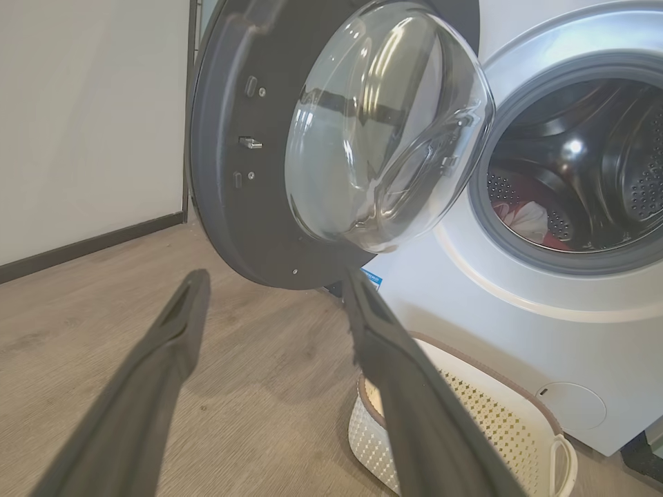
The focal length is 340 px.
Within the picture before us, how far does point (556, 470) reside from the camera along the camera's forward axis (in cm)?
50.7

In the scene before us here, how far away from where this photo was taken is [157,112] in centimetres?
85.4

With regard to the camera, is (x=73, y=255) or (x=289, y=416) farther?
(x=73, y=255)

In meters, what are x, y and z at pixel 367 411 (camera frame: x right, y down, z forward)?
(0.051, 0.234, 0.503)

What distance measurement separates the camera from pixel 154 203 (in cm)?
99.4

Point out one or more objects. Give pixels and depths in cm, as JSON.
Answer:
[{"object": "door", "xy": [233, 172], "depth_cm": 30.9}]

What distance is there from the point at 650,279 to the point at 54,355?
1.057 m

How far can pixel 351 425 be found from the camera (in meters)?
0.570

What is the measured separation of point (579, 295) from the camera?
0.632 m

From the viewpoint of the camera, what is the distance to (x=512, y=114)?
0.579m

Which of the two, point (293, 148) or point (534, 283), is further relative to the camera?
point (534, 283)

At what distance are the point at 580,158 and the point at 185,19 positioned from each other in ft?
2.953

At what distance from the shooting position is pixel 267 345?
2.501ft

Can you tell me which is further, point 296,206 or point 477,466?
point 296,206

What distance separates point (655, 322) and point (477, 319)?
0.265 m

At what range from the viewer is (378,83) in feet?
1.099

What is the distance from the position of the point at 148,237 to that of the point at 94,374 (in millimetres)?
525

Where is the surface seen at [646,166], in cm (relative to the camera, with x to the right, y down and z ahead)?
(45.4, -11.8, 52.5)
